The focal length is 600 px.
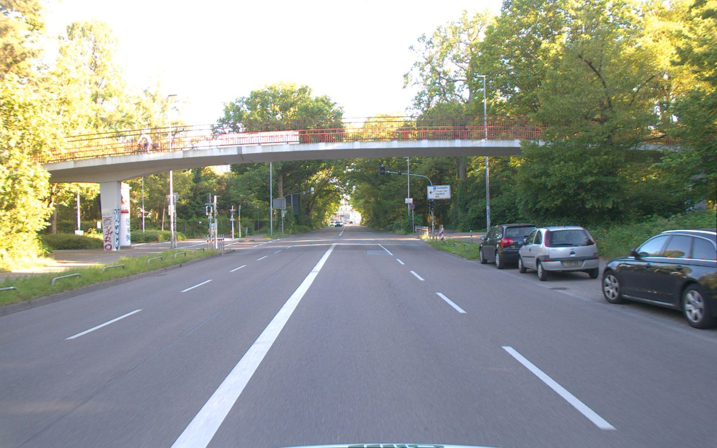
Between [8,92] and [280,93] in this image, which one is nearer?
[8,92]

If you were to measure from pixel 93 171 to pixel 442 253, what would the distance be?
2030 cm

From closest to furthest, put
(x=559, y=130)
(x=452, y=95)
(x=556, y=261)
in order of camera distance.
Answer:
(x=556, y=261) < (x=559, y=130) < (x=452, y=95)

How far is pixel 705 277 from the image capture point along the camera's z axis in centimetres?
911

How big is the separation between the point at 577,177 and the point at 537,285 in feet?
36.5

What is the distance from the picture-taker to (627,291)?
11.9 meters

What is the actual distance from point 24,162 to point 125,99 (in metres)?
55.9

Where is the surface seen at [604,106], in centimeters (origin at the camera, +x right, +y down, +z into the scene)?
(997, -449, 2505)

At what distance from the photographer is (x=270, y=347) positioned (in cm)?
732

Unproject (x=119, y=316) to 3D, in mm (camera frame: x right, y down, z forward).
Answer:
(-4441, 1664, 10946)

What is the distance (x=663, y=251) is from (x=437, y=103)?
57.6m

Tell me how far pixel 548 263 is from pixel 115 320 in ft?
36.8

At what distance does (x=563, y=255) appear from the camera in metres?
16.5

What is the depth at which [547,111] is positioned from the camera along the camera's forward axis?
2619cm

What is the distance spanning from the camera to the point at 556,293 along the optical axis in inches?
537

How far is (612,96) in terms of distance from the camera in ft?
83.5

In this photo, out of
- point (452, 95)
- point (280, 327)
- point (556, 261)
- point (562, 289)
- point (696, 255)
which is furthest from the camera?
point (452, 95)

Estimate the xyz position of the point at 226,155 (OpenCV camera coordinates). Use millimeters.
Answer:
(-7716, -3453, 33735)

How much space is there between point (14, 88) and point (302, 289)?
46.8 feet

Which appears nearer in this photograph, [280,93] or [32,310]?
[32,310]

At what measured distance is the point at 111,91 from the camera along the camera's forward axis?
239 feet

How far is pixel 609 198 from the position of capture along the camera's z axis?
24606 mm

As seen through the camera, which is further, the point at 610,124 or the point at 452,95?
the point at 452,95
